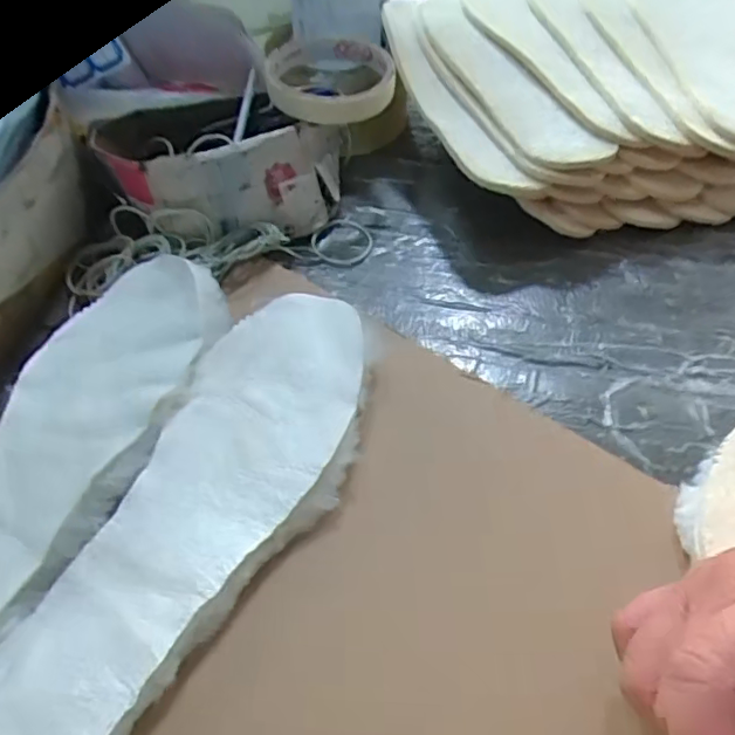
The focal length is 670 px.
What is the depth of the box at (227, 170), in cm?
43.9
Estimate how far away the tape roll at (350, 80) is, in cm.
44.9
